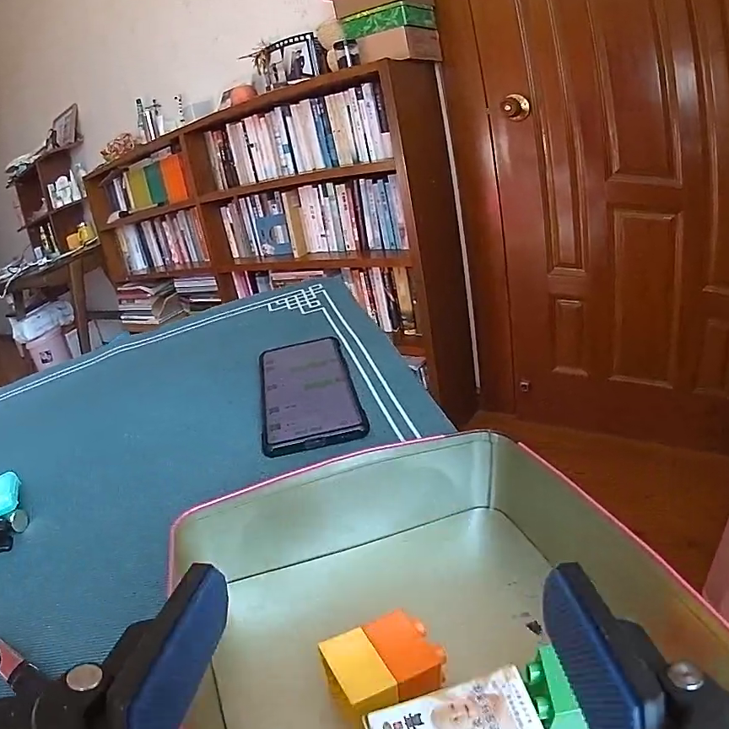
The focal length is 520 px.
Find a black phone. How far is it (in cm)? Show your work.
Position in the image: (311, 405)
Opposite edges: (261, 405), (353, 385)
Size in pixels = √((353 - 261)² + (405 - 385)²) = 94 px
Real size ≈ 7.5 cm
Depth = focal length · real size / size in pixels = 520 · 7.5 / 94 = 41.5 cm
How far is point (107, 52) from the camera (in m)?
1.621
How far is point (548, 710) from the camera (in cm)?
15.8
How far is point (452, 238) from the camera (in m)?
1.341
